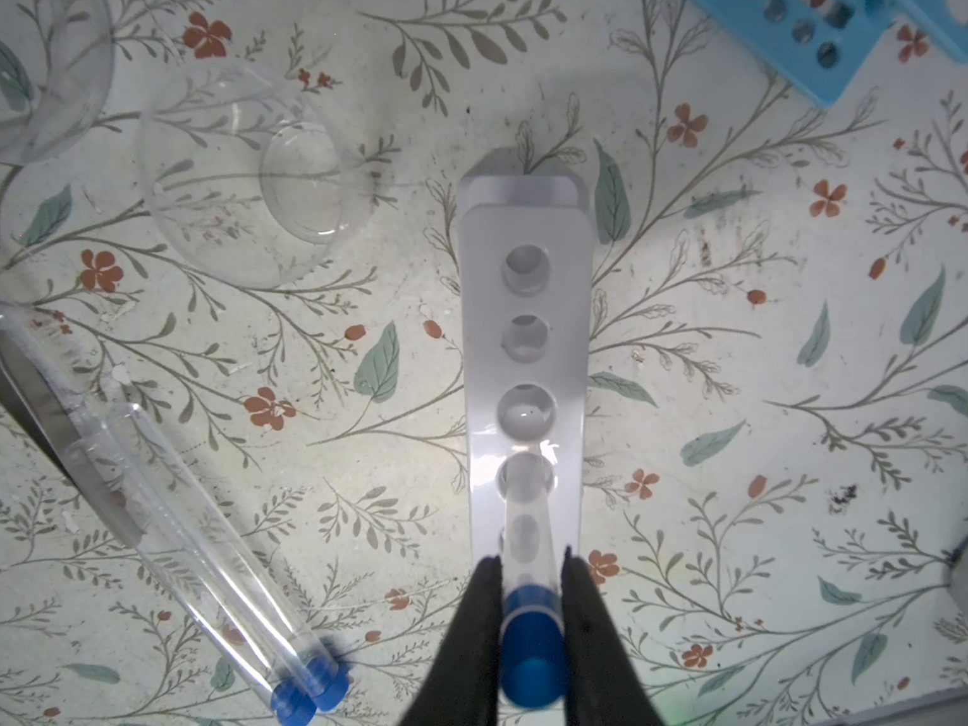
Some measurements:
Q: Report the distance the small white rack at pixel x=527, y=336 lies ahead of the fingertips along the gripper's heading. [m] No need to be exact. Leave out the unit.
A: 0.05
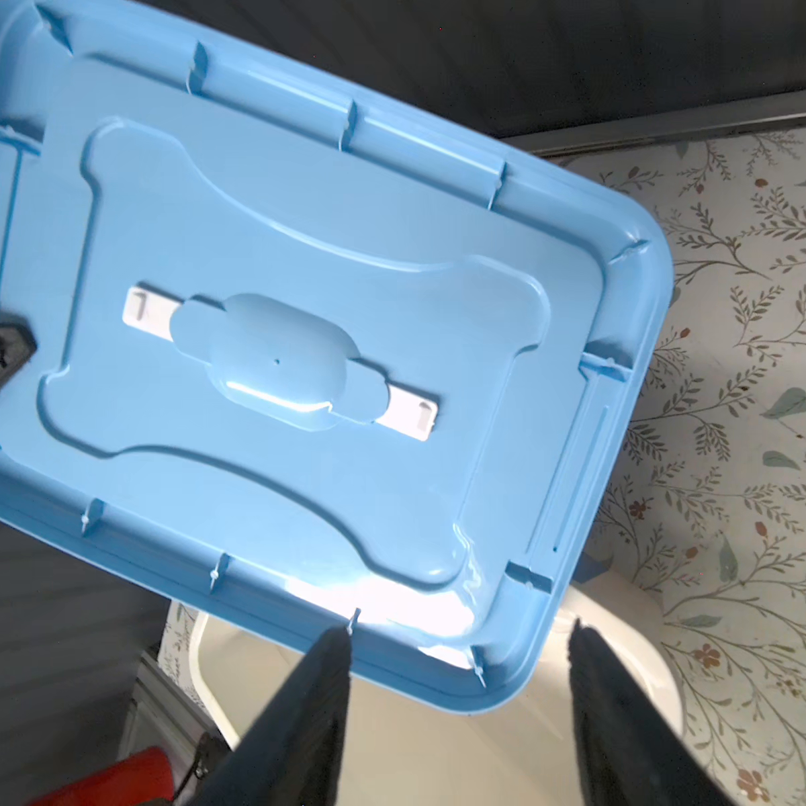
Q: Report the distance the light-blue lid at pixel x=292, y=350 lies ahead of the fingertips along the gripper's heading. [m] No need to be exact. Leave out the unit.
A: 0.12
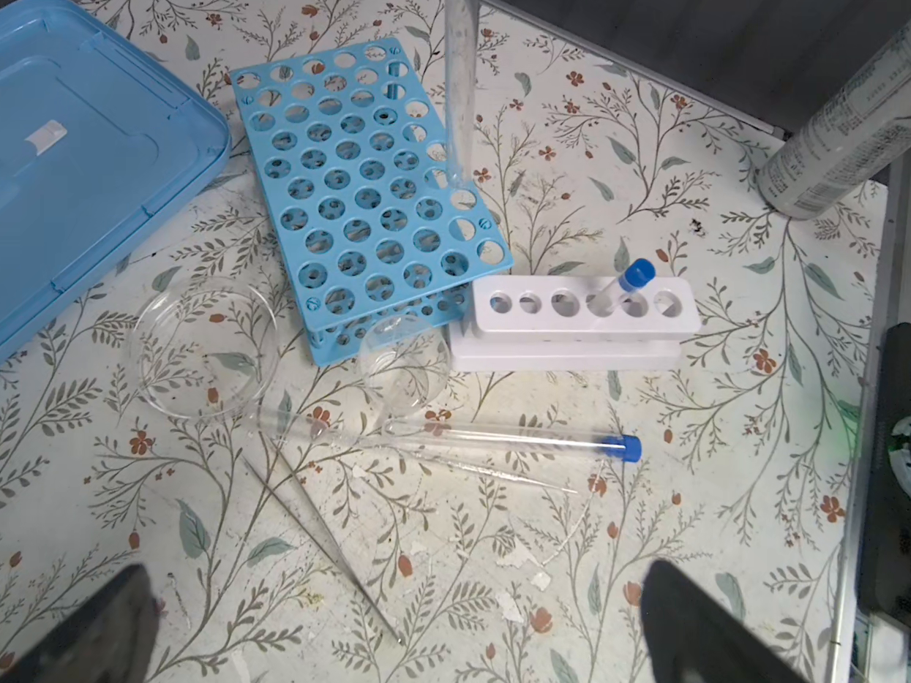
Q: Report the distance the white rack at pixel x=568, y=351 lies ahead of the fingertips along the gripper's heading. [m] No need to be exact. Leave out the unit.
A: 0.20
